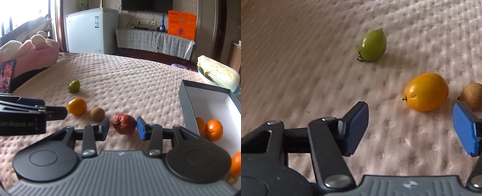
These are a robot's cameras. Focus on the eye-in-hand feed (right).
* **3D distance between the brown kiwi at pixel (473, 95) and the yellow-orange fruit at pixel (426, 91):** 4.4 cm
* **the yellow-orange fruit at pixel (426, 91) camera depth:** 20.0 cm
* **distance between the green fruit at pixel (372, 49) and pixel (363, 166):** 11.8 cm
